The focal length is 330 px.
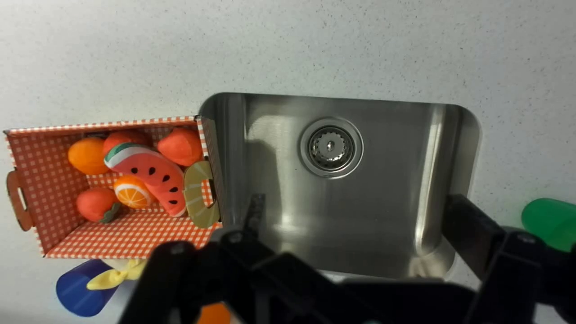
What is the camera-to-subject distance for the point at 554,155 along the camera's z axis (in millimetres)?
416

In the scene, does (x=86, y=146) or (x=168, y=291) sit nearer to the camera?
(x=168, y=291)

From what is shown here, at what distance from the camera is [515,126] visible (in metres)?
0.413

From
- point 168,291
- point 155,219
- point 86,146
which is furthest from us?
point 155,219

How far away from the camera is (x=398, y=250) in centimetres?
61.3

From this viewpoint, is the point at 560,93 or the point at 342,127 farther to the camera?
the point at 342,127

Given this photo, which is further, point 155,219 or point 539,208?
point 155,219

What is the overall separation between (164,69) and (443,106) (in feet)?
1.412

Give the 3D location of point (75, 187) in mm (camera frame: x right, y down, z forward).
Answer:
(-321, 37, 496)

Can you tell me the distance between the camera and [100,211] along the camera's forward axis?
46.6 centimetres

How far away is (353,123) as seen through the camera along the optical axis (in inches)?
23.40

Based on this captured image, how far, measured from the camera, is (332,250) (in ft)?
2.084

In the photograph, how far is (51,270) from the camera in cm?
59.5

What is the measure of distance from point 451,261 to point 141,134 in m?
0.507

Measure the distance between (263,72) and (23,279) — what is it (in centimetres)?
59.3

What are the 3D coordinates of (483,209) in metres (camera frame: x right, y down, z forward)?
(0.263, 0.064, 0.447)

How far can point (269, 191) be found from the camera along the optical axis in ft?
2.101

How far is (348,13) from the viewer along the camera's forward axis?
16.00 inches

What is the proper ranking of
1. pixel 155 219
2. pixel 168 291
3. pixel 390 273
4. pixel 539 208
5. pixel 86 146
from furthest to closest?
pixel 390 273
pixel 155 219
pixel 86 146
pixel 539 208
pixel 168 291

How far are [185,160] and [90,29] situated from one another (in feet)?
0.766

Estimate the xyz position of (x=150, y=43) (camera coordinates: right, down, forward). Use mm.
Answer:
(-190, -164, 454)

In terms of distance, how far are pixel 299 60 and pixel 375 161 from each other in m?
0.260

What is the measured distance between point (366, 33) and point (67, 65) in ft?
1.392
